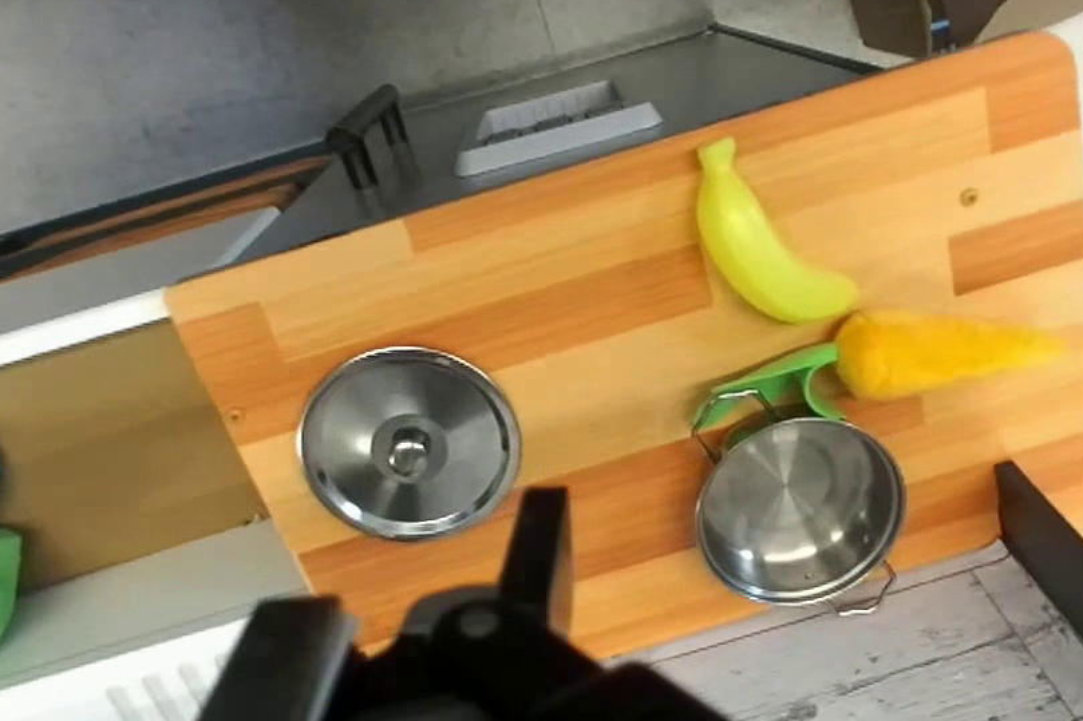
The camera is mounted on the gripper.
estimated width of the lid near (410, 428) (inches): 3.9
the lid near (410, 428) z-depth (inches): 17.7
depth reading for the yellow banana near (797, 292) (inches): 16.7
